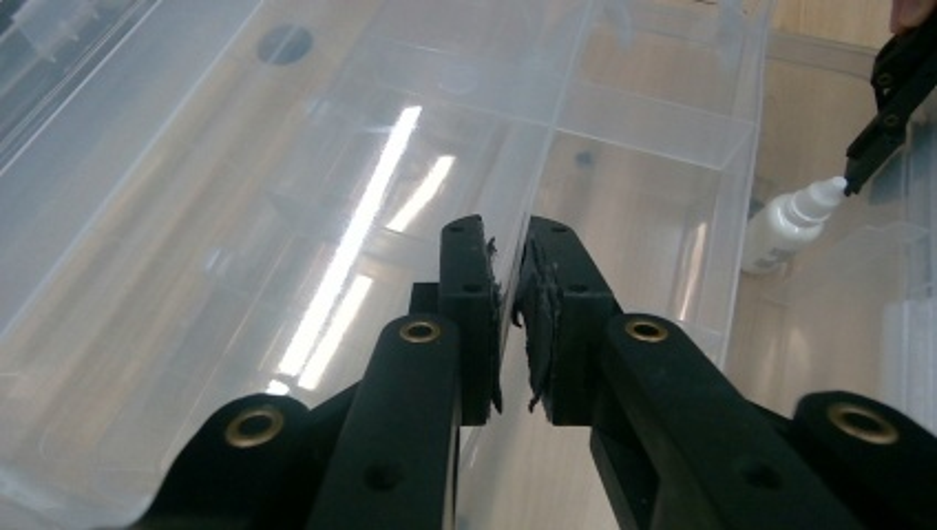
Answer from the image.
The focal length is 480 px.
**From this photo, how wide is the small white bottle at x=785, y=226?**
1.2 in

